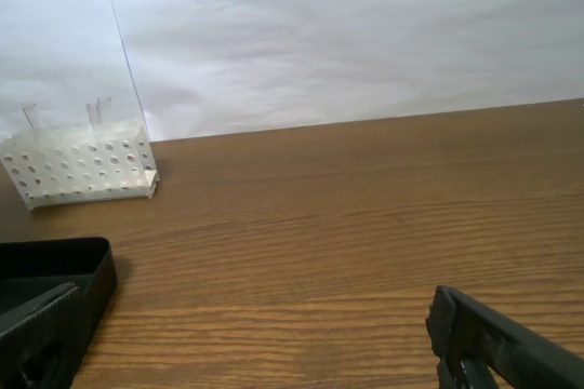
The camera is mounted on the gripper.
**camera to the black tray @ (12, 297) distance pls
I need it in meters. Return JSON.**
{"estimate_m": 0.345}

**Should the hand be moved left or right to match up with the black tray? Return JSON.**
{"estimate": "left"}

